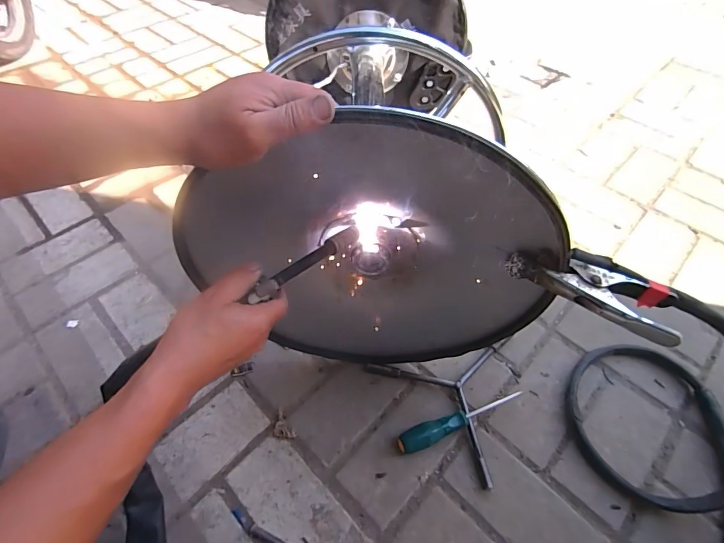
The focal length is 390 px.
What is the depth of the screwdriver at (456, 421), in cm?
53.9
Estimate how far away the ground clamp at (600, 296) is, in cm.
39.9
